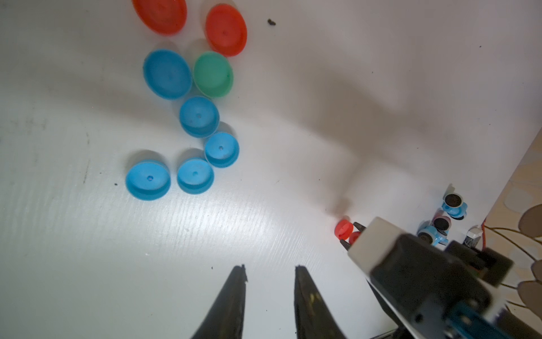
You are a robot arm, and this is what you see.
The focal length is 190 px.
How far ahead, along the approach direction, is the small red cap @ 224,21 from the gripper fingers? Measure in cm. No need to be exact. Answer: 8 cm
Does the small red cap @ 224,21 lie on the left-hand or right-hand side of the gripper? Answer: left
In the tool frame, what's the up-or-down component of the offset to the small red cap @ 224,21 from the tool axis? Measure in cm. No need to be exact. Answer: 11 cm up
